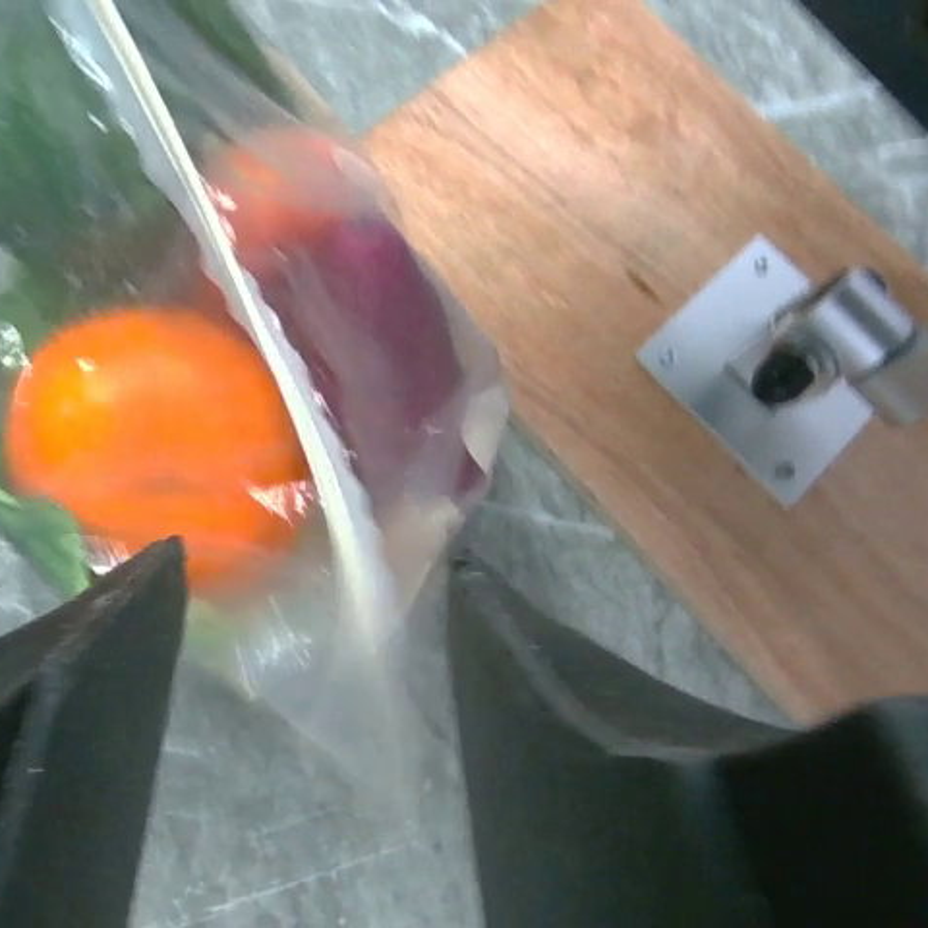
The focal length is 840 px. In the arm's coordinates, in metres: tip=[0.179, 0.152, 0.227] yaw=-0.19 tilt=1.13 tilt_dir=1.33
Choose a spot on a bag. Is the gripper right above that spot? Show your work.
Bag: at (227, 366)
Where the gripper would land: (280, 633)
Error right in the image: about -0.017 m
Error up in the image: about 0.051 m
Image right, in the arm's axes = (cos(yaw), sin(yaw)) = (cos(-0.19), sin(-0.19)) = (0.982, -0.189)
Image up, in the arm's axes = (-sin(yaw), cos(yaw)) = (0.189, 0.982)
Move = error right * image right + error up * image up = -0.017 * (0.982, -0.189) + 0.051 * (0.189, 0.982) = (-0.007, 0.053) m
Target = tip + move = (0.179, 0.152) + (-0.007, 0.053) = (0.172, 0.205) m
Length of the move = sqrt((-0.007)^2 + 0.053^2) = 0.053 m
Lined up (within 0.02 m)? 0.053 >= 0.02, so no
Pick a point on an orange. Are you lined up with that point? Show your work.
Orange: at (147, 435)
Where the gripper would land: (280, 633)
Error right in the image: about -0.035 m
Error up in the image: about 0.035 m
Image right, in the arm's axes = (cos(yaw), sin(yaw)) = (cos(-0.19), sin(-0.19)) = (0.982, -0.189)
Image up, in the arm's axes = (-sin(yaw), cos(yaw)) = (0.189, 0.982)
Move = error right * image right + error up * image up = -0.035 * (0.982, -0.189) + 0.035 * (0.189, 0.982) = (-0.028, 0.041) m
Target = tip + move = (0.179, 0.152) + (-0.028, 0.041) = (0.151, 0.193) m
Length of the move = sqrt((-0.028)^2 + 0.041^2) = 0.050 m
Lined up (within 0.02 m)? 0.050 >= 0.02, so no
